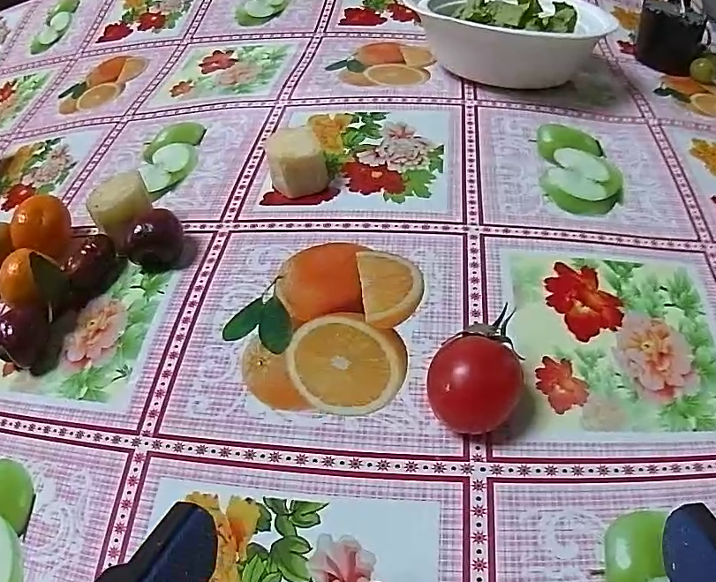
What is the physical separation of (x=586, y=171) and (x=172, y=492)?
0.864 feet

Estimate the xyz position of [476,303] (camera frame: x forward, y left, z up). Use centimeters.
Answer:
(22.5, -4.9, -0.5)

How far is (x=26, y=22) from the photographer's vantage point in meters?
0.49

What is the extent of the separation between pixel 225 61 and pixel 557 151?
27.6 cm

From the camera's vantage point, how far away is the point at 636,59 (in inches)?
15.71

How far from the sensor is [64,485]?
0.18 metres

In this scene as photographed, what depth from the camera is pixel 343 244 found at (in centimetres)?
25.6

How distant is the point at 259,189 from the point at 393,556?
0.20 m

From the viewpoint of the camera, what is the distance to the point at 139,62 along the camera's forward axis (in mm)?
432

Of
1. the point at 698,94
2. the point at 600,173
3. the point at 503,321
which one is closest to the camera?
the point at 503,321

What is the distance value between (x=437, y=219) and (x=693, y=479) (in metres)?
0.17

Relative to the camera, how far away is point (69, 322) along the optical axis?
23.9cm

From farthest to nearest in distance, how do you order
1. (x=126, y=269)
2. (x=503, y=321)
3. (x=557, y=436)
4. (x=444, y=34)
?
(x=444, y=34) → (x=126, y=269) → (x=503, y=321) → (x=557, y=436)

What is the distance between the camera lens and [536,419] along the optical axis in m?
0.18

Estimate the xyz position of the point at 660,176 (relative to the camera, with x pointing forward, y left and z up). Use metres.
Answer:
(0.278, -0.173, 0.072)

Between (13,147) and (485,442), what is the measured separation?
1.382ft

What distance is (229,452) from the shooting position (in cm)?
18.6

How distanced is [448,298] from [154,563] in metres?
0.17

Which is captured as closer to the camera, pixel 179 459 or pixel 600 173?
pixel 179 459

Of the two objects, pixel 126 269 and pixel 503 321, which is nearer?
pixel 503 321

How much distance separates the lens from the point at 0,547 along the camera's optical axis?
0.527 ft

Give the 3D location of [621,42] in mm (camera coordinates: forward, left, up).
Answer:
(416, -227, 233)
